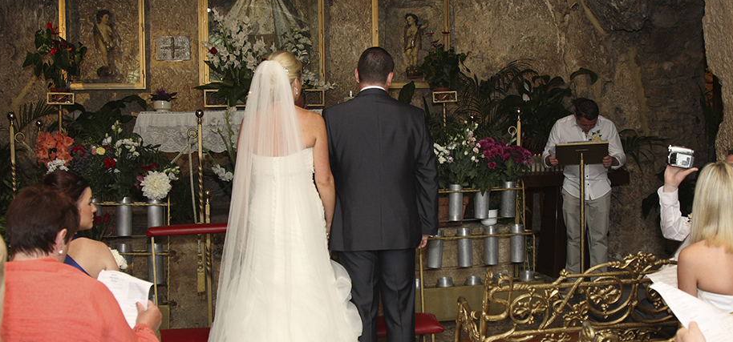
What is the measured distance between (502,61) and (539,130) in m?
1.70

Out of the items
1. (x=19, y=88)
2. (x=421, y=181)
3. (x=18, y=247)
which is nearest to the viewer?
(x=18, y=247)

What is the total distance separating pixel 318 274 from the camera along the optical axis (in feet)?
13.4

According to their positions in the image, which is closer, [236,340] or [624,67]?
[236,340]

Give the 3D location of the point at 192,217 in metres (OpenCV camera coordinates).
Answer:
(-1.69, 0.45, 7.29)

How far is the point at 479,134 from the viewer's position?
7363 mm

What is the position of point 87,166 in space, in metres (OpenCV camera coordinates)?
(-2.40, -0.04, 6.50)

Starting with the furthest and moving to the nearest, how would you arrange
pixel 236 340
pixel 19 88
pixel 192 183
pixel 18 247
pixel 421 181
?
pixel 19 88, pixel 192 183, pixel 421 181, pixel 236 340, pixel 18 247

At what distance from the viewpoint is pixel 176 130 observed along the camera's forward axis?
26.2ft

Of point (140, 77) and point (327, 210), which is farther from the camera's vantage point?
point (140, 77)

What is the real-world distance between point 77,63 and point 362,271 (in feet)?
19.0

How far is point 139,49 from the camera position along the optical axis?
9.75 metres

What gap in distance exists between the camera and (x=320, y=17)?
33.0 feet

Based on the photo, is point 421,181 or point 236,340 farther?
point 421,181

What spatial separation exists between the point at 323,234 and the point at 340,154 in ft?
1.76

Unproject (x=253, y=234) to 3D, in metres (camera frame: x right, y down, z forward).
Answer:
(-0.61, 0.35, 4.09)

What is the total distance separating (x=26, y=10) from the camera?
9575 millimetres

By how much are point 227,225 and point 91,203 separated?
2.89 feet

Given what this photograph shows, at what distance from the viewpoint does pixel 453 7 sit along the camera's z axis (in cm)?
1028

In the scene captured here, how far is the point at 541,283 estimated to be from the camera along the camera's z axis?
382cm

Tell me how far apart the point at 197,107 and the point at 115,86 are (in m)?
1.06

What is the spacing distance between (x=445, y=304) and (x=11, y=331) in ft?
14.7

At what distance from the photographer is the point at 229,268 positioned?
4.08 m
